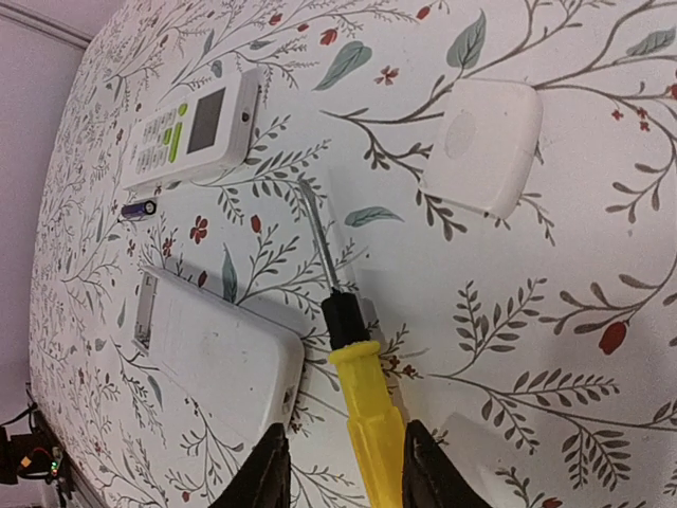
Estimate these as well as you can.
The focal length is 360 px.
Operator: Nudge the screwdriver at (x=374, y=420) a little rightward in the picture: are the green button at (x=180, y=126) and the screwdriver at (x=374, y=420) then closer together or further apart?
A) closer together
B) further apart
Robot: B
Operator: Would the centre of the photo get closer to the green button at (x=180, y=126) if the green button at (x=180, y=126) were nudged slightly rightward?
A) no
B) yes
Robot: B
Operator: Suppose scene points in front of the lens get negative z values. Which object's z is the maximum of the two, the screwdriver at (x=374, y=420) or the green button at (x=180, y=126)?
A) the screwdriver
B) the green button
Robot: A
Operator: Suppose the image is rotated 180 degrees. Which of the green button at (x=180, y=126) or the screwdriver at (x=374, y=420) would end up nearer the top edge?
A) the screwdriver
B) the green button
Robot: A
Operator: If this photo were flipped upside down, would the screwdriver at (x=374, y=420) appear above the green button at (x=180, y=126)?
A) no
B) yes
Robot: B
